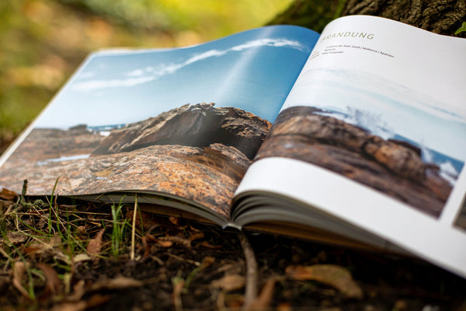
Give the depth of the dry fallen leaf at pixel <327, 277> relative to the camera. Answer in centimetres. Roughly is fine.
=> The estimated depth of the dry fallen leaf at pixel <327, 277> from the camera is 32 centimeters.
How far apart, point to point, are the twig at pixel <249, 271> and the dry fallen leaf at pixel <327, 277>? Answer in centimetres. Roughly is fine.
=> The 3D distance between the twig at pixel <249, 271> and the dry fallen leaf at pixel <327, 277> comes to 6 centimeters.
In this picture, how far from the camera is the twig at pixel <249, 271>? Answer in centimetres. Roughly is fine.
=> The camera sees the twig at pixel <249, 271> at a depth of 34 centimeters.
